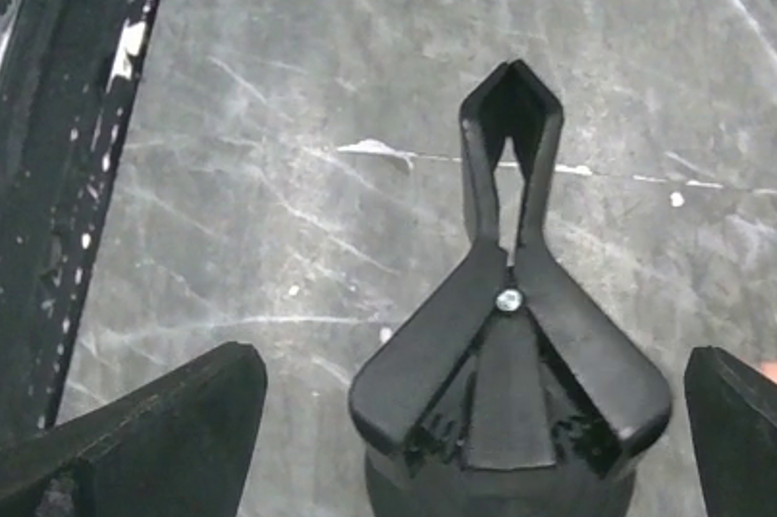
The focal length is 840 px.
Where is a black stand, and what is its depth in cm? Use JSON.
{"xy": [509, 398], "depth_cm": 13.4}
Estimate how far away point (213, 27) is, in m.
0.401
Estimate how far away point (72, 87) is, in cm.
39.0
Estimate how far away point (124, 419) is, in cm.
10.5
